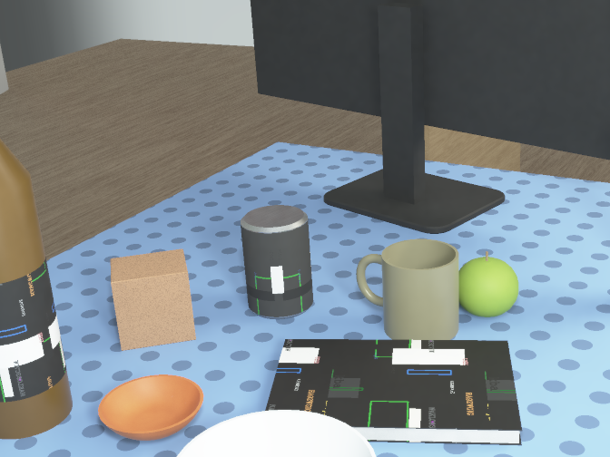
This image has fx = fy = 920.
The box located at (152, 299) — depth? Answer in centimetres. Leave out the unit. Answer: 95.8
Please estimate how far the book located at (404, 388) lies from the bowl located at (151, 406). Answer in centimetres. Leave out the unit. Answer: 23.7
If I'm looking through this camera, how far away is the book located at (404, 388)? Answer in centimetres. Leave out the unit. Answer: 84.5
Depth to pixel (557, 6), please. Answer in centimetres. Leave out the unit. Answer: 106.6
